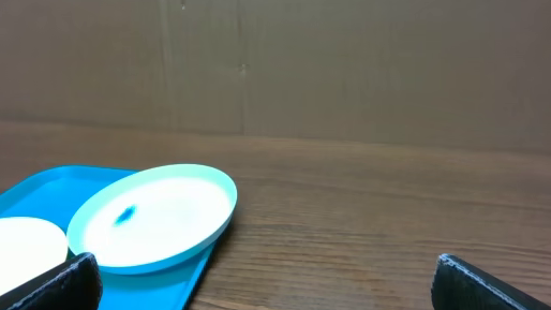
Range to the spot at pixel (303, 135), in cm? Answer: 64 centimetres
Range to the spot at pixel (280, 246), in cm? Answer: 38 centimetres
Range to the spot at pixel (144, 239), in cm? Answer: 38 centimetres
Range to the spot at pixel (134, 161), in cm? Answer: 56 centimetres
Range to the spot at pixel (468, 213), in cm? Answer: 43 centimetres
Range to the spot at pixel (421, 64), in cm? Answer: 55 centimetres
